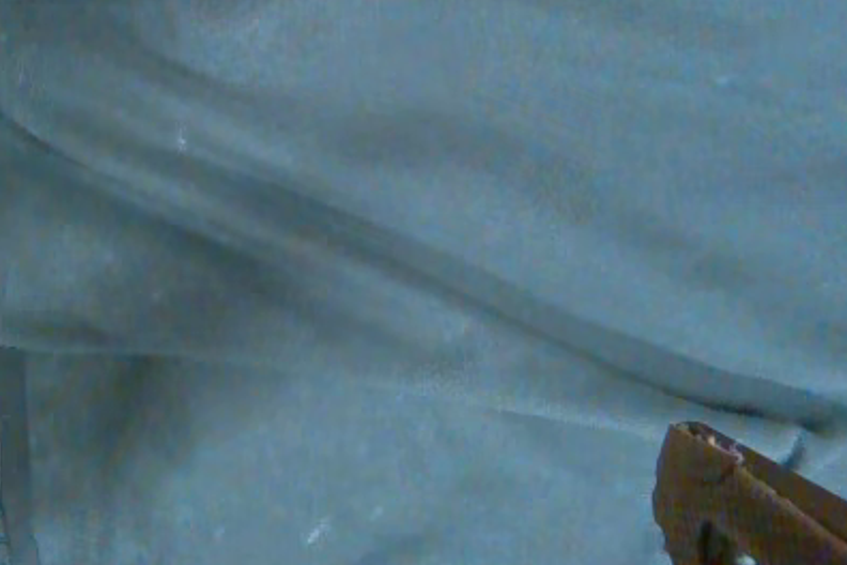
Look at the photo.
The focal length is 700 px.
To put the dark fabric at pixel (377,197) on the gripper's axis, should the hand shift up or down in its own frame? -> down
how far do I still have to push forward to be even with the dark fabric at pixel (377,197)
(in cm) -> approx. 14.8 centimeters
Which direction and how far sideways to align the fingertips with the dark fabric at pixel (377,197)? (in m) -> 0.017 meters to the right
